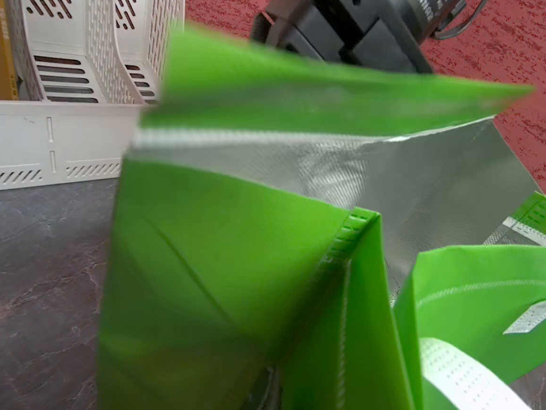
Depth-wise, of pixel (19, 185) and pixel (532, 198), the nearer is pixel (532, 198).
From the camera, pixel (12, 390) is more distant than pixel (379, 17) by 138 millimetres.
Of pixel (141, 55) and pixel (68, 327), the one nearer the lens is pixel (68, 327).
The straight-line distance between pixel (532, 198) and pixel (98, 117) is 370 millimetres.
The photo places pixel (98, 117) at a depth of 338 millimetres.
